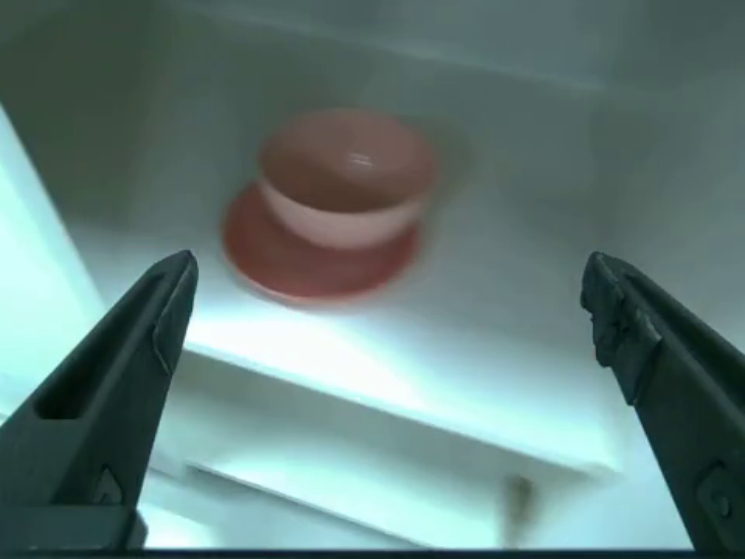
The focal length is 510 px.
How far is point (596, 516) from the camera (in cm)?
31.2
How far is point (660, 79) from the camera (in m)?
0.39
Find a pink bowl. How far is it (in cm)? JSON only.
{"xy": [348, 165], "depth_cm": 42.9}
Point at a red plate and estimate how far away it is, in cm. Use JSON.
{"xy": [303, 272], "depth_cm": 38.3}
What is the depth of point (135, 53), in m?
0.59
